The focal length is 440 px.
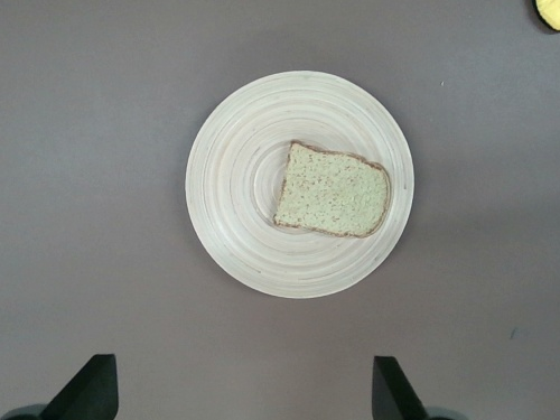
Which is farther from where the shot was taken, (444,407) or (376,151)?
(444,407)

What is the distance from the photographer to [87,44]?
1.951 feet

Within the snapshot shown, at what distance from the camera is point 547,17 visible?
567 mm

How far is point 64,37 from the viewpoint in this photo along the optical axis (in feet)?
1.95

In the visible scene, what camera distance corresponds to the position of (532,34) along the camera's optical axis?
0.58m

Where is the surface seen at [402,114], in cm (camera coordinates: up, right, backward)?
(13.2, 17.0, -60.6)

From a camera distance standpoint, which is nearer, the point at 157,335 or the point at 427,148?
the point at 427,148

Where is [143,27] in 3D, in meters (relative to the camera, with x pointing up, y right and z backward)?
(0.250, -0.186, -0.592)

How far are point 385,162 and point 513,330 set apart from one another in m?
0.33

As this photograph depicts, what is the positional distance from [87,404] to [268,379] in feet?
1.87

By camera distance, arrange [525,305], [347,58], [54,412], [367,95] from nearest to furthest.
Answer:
[54,412], [367,95], [347,58], [525,305]

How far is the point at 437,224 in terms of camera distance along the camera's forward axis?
0.62m

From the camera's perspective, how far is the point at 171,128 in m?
0.61

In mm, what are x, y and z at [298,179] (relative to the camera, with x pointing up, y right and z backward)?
(40, 25, -584)

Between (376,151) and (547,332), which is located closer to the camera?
(376,151)

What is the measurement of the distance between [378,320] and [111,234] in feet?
1.36

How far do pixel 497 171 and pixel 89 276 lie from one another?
24.03 inches

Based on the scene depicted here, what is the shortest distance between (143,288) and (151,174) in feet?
0.56

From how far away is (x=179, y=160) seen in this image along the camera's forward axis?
0.62 metres

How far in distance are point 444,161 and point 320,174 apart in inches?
7.07

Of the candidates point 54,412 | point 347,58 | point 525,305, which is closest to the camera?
point 54,412

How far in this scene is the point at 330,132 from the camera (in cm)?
58.3

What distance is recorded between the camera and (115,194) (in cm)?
62.4
